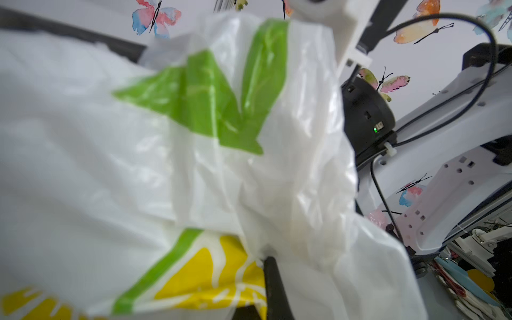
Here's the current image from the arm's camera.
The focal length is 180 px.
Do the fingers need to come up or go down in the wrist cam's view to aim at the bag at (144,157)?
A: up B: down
A
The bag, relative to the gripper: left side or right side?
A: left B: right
A
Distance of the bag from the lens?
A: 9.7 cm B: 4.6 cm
B
